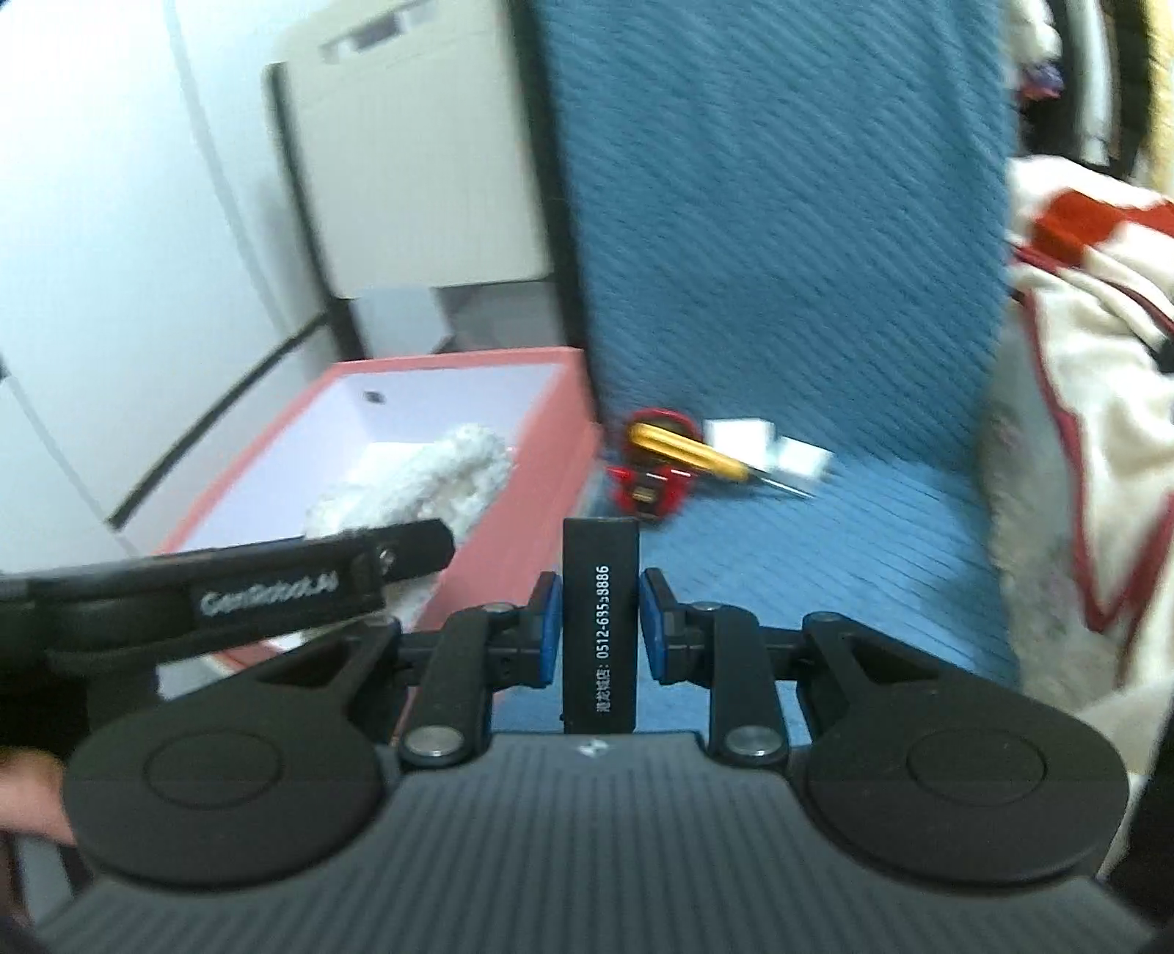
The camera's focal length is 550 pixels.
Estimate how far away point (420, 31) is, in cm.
34.7
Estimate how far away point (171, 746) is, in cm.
4.7
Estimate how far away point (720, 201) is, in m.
0.349
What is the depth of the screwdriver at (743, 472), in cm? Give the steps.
Real size ≈ 16.5 cm
Edges: (628, 430), (809, 497)
Size in the image = sqrt((809 - 628)^2 + (497 - 430)^2) = 193 px
Distance from the camera = focal length * real size / size in the image = 550 * 16.5 / 193 = 47.0 cm
